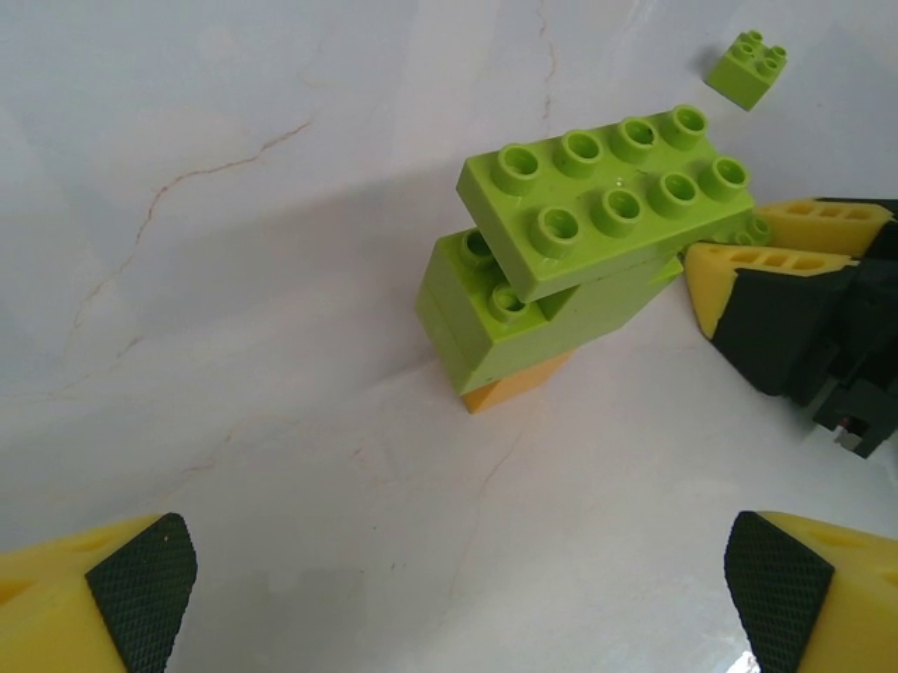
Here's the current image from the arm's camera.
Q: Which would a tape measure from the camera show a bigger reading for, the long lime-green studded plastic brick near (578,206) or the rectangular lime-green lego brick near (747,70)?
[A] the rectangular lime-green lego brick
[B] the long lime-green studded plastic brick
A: [A]
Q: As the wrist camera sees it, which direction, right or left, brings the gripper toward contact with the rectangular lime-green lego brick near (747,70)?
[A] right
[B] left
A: [A]
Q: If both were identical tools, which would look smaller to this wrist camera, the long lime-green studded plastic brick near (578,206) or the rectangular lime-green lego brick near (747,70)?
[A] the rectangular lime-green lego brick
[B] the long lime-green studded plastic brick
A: [A]
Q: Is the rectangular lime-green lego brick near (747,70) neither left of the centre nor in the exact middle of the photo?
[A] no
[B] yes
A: [B]
